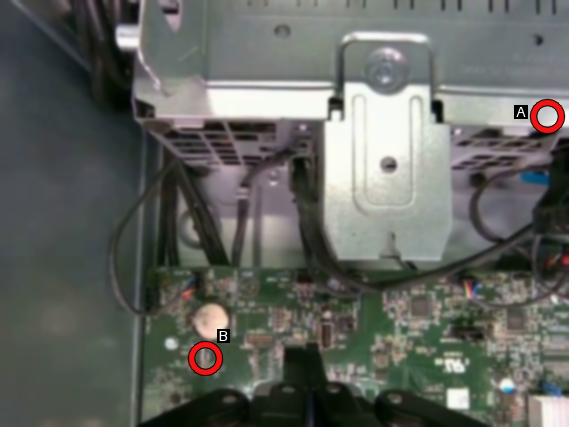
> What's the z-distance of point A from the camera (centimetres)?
13.7cm
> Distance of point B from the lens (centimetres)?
20.5cm
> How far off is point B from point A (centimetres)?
20.4cm
